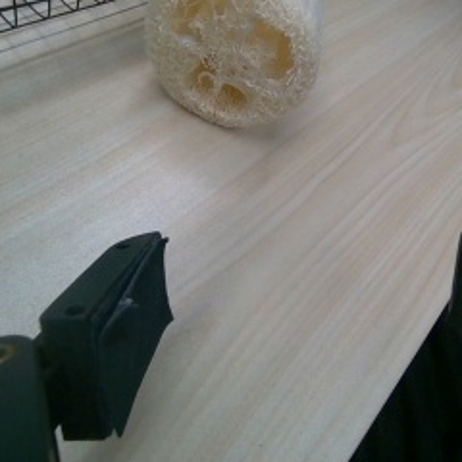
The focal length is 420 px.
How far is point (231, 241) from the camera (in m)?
0.17
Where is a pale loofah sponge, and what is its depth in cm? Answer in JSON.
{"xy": [233, 49], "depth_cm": 15.3}
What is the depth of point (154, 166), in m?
0.17
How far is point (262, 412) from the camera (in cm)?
14.6
